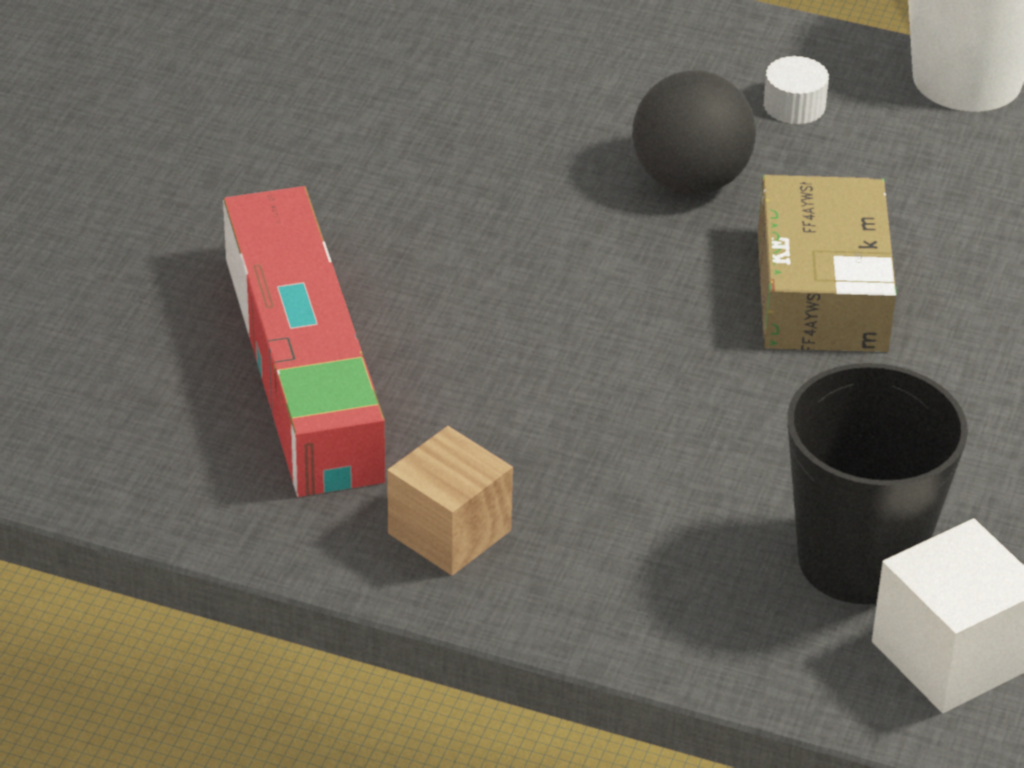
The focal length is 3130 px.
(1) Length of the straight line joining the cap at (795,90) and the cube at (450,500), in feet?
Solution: 1.3
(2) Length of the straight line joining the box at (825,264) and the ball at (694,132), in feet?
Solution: 0.4
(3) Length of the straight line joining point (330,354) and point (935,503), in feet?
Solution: 1.0
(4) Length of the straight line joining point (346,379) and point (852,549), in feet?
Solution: 0.9
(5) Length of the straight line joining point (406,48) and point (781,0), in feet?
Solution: 4.8
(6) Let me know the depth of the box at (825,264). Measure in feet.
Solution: 5.2
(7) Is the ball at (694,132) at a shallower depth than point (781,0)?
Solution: yes
